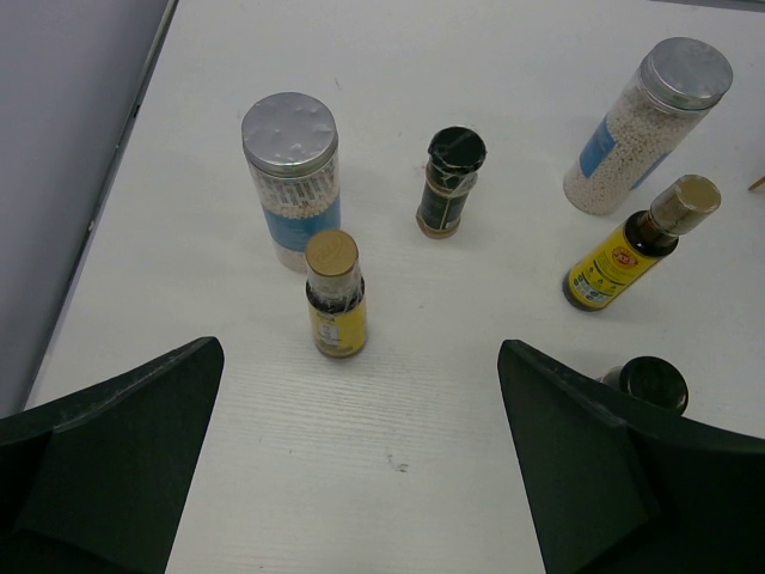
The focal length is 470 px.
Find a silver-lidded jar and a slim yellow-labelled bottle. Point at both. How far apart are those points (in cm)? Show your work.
Silver-lidded jar: at (291, 179), depth ~ 27.9 cm
Slim yellow-labelled bottle: at (335, 299), depth ~ 27.4 cm
Offset in the image plane ~ 7.6 cm
Depth offset = 27.9 - 27.4 = 0.5 cm
Total distance = sqrt(offset in the image plane**2 + depth offset**2) = sqrt(7.6**2 + 0.5**2) = 7.6 cm
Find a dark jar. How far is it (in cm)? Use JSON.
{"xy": [652, 383], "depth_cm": 27.4}
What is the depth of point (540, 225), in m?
0.432
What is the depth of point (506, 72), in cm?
50.3
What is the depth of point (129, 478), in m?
0.095
